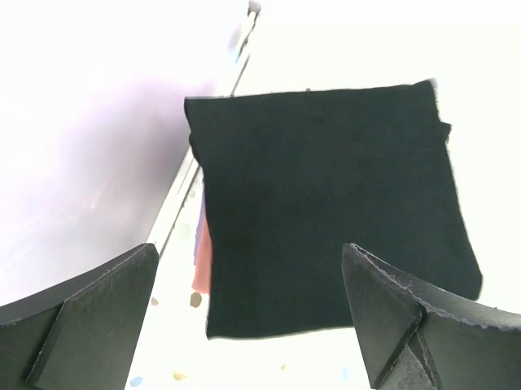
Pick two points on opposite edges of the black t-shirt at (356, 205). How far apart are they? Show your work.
True span ~ 24.4 cm
Endpoints: (207, 220), (457, 195)
Apparent span = sqrt((457 - 207)**2 + (220 - 195)**2) = 251 px
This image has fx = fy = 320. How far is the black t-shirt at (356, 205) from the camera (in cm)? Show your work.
Distance from the camera = focal length * true span / apparent span = 320 * 24.4 / 251 = 31.1 cm
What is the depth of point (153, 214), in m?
0.377
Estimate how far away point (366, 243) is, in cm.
29.7
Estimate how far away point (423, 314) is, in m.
0.075
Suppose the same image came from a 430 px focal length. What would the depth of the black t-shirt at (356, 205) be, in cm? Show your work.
Distance from the camera = focal length * true span / apparent span = 430 * 24.4 / 251 = 41.8 cm
